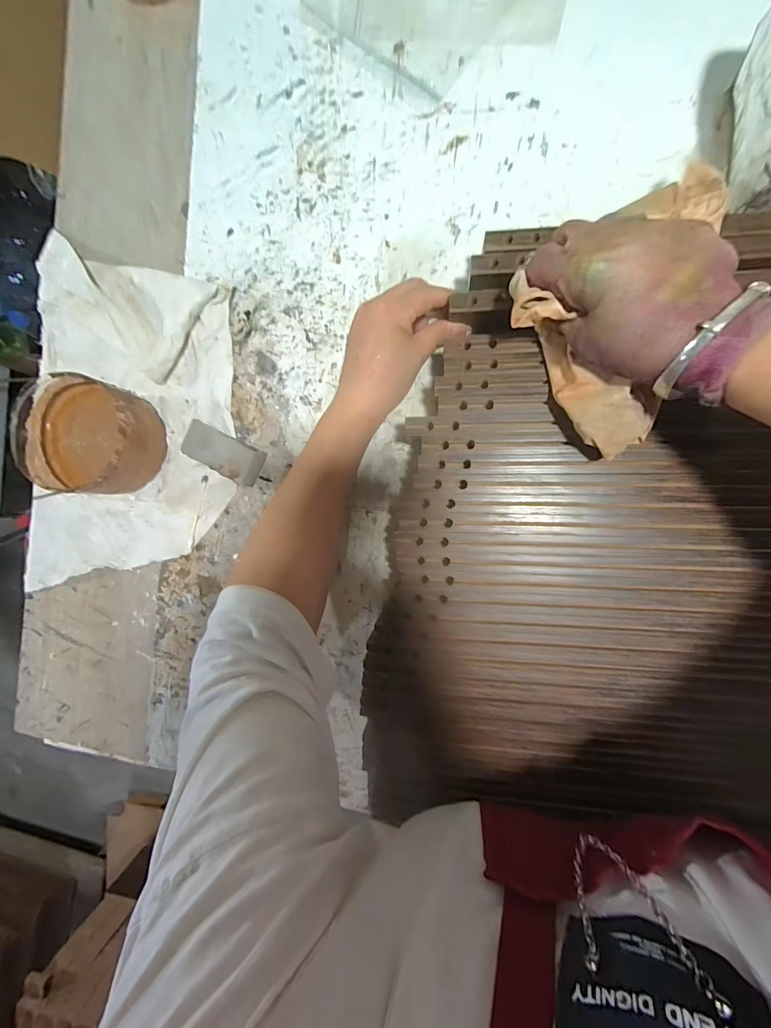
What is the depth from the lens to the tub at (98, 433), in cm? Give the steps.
Edge pixels: (9, 433), (166, 433)
True size across the view ≈ 14.8 cm
Apparent size = 166 - 9 = 157 px
Focal length ≈ 380 px
Distance = focal length × true size / apparent size = 380 × 14.8 / 157 = 35.8 cm
